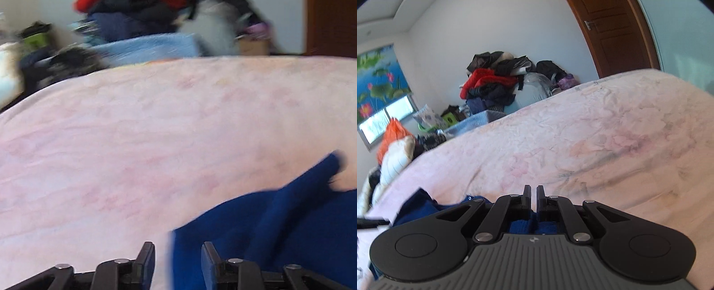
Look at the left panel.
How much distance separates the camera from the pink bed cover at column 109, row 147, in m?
around 0.345 meters

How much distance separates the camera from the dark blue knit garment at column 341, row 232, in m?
around 0.181 meters

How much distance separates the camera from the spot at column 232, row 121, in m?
around 0.362 meters

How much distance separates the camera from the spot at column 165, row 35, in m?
around 0.826 meters

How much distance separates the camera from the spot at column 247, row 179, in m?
around 0.270 meters

